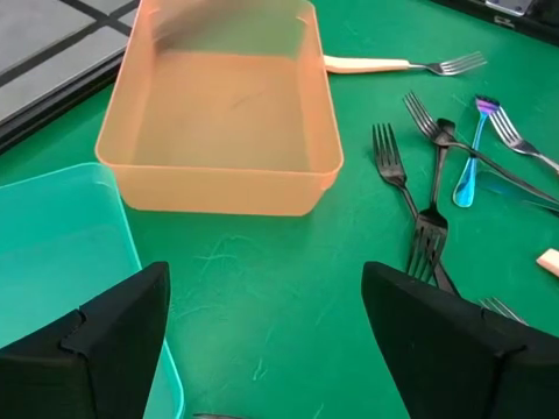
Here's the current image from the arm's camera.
<question>If the fingertips moved straight toward the dark fork at (389,164) and could travel 0.73 metres, would they reach it? Yes or no?</question>
<answer>Yes.</answer>
<question>Which direction should the gripper move sideways to give the cream-handled fork at (509,134) a wide berth?</question>
<answer>Left.</answer>
<question>Does a forward translation of 0.6 metres leave the gripper's fingertips short of the point level with the cream-handled fork at (509,134)? Yes or no?</question>
<answer>No.</answer>
